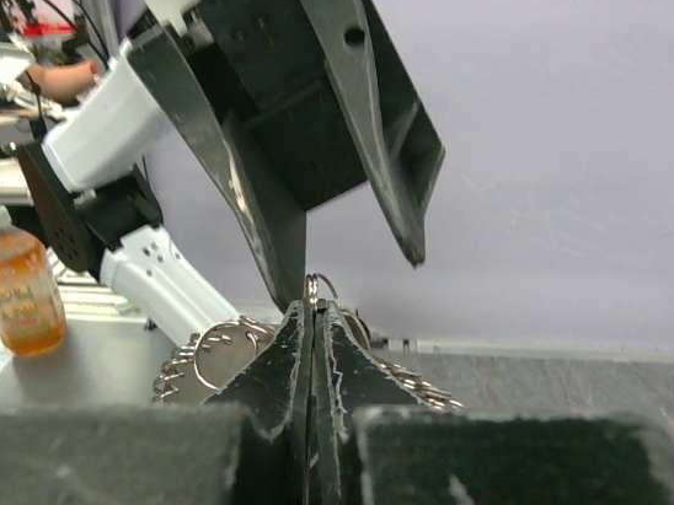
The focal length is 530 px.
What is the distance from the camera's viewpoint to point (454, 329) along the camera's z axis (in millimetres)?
804

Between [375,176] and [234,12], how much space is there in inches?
3.50

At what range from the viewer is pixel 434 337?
0.81 metres

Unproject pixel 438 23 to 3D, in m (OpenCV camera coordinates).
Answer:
(0.113, -0.257, 0.597)

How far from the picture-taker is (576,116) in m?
0.63

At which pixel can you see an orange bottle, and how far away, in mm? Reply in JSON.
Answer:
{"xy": [20, 288], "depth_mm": 664}

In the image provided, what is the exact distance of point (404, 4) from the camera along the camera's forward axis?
591 millimetres

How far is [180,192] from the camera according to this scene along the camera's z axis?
734mm

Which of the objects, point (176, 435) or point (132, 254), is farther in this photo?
point (132, 254)

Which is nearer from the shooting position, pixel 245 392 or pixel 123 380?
pixel 245 392

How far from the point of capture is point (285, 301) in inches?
6.89

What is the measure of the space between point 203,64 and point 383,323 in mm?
644

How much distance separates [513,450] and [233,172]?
0.17 metres

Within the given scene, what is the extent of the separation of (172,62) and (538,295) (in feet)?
2.21

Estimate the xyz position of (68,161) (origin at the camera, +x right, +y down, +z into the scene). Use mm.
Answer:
(-225, -76, 437)

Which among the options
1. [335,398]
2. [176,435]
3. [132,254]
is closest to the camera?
[176,435]

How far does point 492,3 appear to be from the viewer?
1.908 ft

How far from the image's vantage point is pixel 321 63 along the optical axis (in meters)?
0.21
